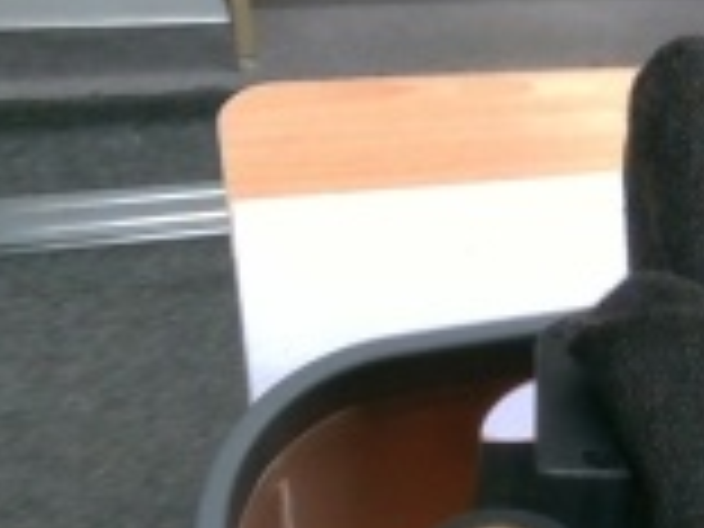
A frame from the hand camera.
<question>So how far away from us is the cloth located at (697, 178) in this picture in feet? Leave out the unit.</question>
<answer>0.4</answer>
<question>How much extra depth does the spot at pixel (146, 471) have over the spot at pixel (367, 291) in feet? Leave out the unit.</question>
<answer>2.3</answer>
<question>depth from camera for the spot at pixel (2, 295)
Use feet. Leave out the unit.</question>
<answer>3.9</answer>
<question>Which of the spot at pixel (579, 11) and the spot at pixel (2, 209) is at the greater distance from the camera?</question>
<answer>spot at pixel (579, 11)</answer>
